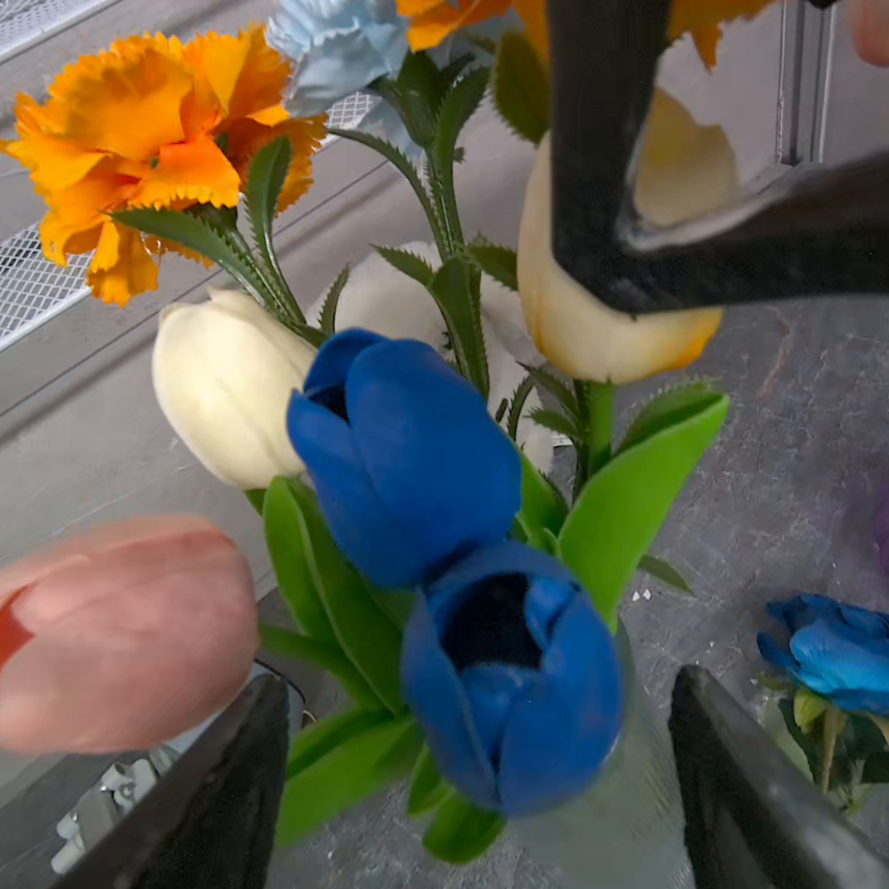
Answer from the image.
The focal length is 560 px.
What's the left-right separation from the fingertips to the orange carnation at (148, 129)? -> 7.8 cm left.
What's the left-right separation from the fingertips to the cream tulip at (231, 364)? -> 5.4 cm left.
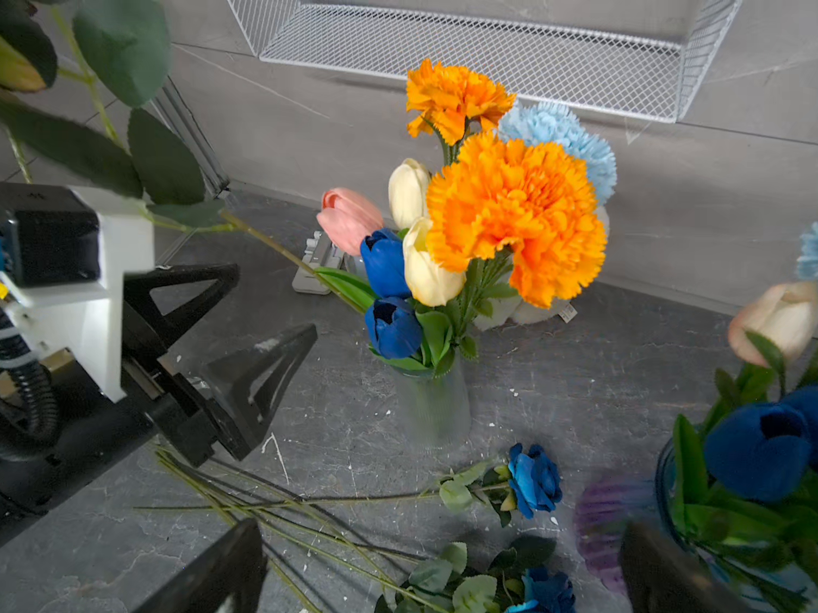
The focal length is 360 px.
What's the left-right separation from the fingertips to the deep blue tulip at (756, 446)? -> 13.4 cm right.
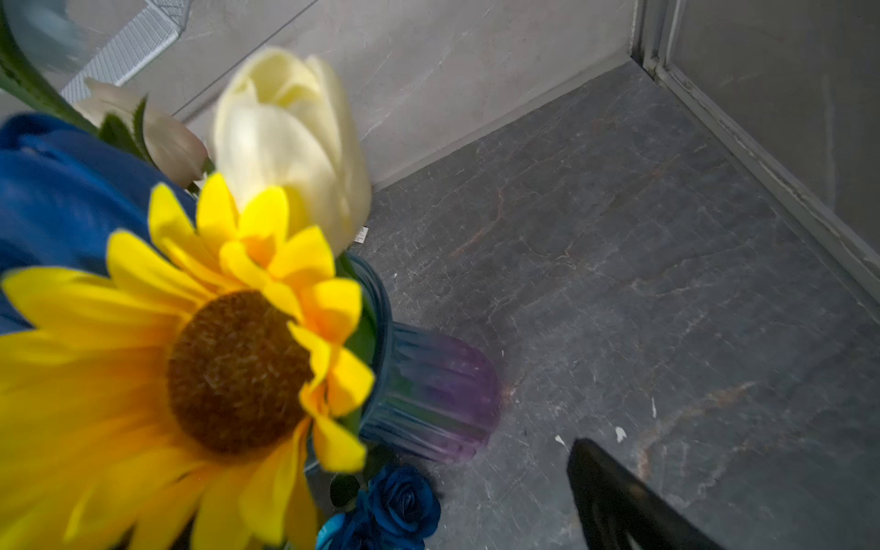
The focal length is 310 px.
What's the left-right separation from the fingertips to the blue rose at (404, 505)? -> 1.8 cm left.
